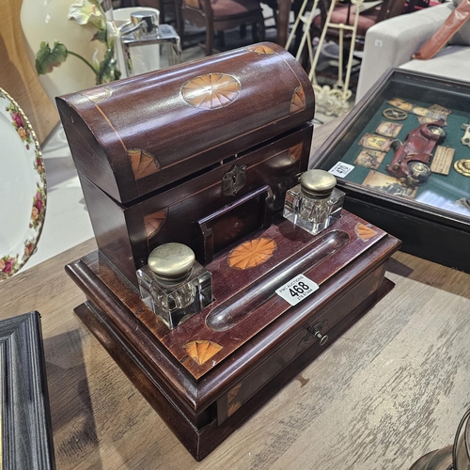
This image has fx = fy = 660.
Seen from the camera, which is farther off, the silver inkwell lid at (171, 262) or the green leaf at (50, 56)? green leaf
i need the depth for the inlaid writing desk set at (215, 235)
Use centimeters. 66.1
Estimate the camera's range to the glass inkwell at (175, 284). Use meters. 0.576
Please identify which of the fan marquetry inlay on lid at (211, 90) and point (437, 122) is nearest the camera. fan marquetry inlay on lid at (211, 90)
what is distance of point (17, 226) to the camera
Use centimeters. 71.2
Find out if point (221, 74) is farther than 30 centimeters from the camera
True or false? true
